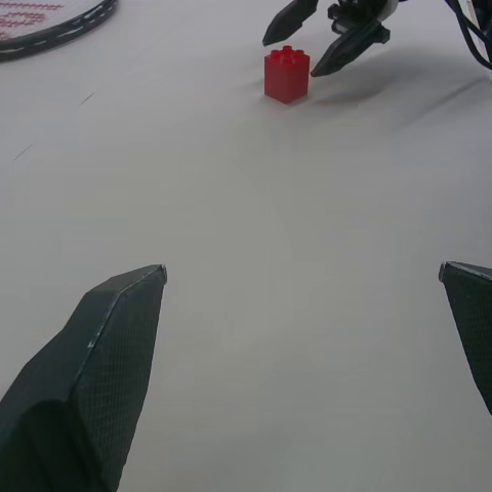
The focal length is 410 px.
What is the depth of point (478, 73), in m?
0.390
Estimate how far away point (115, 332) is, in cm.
6.8
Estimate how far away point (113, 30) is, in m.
0.507
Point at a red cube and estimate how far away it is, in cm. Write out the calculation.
Pixel: (287, 64)
Opposite edges: (287, 46), (287, 103)
Apparent size = 103 − 46 = 57 px
Real size ≈ 4.7 cm
Depth = focal length × real size / apparent size = 410 × 4.7 / 57 = 33.8 cm
